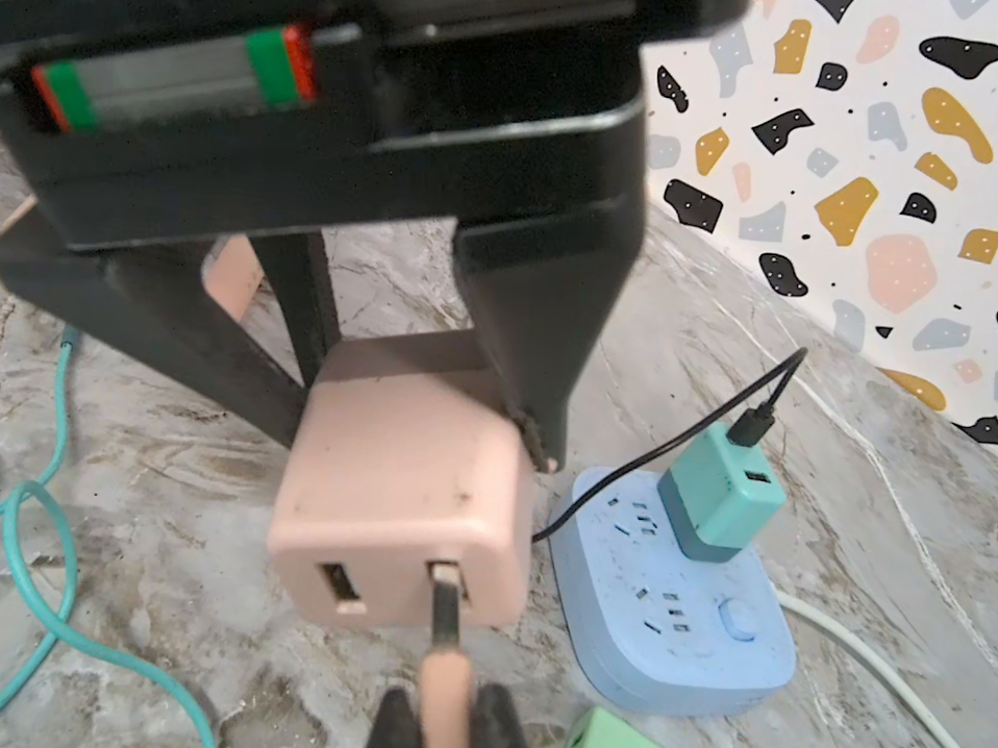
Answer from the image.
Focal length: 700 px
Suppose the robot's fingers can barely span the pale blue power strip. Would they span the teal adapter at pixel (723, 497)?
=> yes
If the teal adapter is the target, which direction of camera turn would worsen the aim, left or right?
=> left
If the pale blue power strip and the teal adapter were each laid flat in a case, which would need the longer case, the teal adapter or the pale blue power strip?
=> the pale blue power strip
